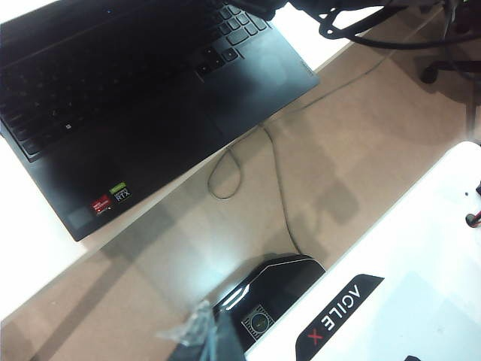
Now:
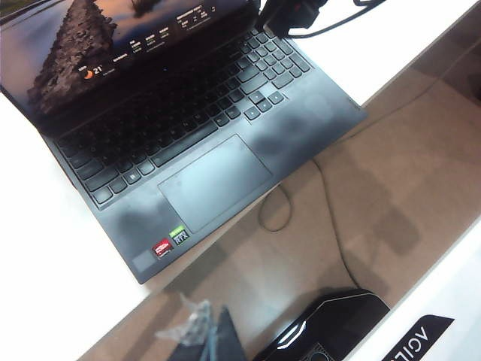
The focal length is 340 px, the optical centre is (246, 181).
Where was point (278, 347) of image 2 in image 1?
[221, 309]
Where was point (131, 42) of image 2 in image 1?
out of view
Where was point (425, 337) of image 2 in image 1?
[357, 294]
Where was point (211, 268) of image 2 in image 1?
[157, 233]
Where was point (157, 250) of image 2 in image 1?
[95, 207]
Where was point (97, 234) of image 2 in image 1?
[27, 188]
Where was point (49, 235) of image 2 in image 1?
out of view
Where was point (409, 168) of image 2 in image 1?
[355, 143]
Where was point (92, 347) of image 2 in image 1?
[22, 305]
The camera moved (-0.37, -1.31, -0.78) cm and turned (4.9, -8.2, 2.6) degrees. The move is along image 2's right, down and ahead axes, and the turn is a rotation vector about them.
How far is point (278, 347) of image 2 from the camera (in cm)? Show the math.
In image 1: (221, 309)
Lens distortion: small
Without the rotation = (221, 309) rotated by (-4.9, 8.2, -2.6) degrees = (276, 343)
Disparity in y = 343 − 347 = -4 px, too small to triangulate
Depth by eye ≈ 100.1 cm
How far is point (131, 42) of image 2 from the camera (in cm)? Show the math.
In image 1: out of view, so can't triangulate
Depth by eye ≈ 42.3 cm
